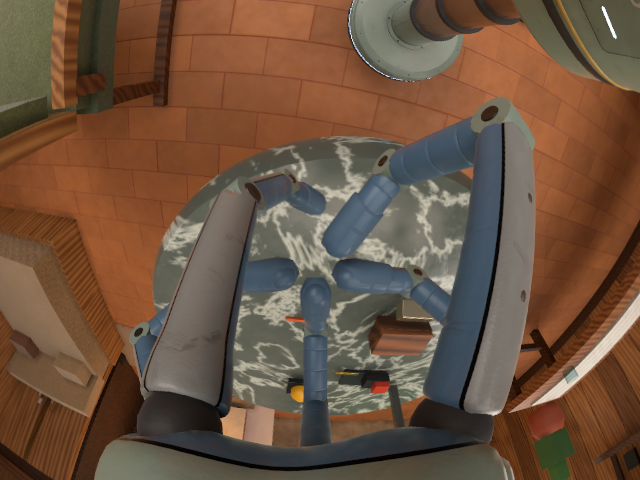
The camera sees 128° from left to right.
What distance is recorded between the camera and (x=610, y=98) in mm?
1019

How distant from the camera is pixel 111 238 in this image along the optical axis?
158.7 centimetres

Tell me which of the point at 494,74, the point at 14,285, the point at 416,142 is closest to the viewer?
the point at 416,142

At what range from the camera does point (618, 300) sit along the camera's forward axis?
953 millimetres

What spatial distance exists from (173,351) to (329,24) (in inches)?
53.13

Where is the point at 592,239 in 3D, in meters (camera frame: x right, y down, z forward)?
(2.325, -0.004, 1.654)

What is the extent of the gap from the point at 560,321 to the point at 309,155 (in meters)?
3.326

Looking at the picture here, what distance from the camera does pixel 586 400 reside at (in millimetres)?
1768

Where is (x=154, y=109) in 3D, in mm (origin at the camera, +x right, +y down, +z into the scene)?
(-831, -655, 1166)

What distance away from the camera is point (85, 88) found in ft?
1.830

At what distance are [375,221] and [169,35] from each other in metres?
1.436

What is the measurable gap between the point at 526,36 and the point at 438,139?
1.686m

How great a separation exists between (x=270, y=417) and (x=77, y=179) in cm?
288.7

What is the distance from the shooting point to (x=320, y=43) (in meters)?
1.045

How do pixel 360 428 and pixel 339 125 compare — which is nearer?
pixel 339 125

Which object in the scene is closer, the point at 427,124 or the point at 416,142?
the point at 416,142

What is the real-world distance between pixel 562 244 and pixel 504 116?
2460 millimetres

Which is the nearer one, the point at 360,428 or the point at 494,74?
the point at 494,74

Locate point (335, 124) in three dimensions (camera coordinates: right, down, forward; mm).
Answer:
(72, -538, 1259)

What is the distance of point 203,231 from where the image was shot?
69mm

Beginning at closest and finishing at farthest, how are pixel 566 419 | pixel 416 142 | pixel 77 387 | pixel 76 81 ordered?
pixel 416 142 → pixel 76 81 → pixel 77 387 → pixel 566 419

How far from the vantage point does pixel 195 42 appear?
100.5cm

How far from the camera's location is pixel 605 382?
160.9 centimetres
